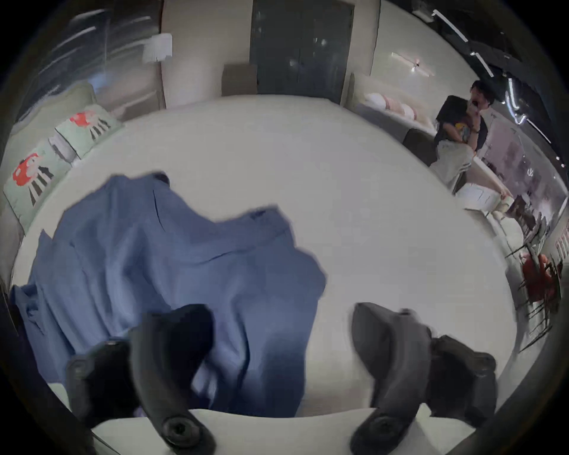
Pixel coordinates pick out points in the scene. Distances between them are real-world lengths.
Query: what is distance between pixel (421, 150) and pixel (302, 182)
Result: 59.7 inches.
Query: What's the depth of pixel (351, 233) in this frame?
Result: 6.4 inches.
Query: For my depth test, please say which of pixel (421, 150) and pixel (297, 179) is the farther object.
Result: Pixel (421, 150).
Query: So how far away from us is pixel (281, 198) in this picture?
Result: 7.4 inches.
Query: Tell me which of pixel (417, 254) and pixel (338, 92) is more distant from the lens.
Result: Pixel (338, 92).
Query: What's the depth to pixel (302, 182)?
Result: 8.4 inches.
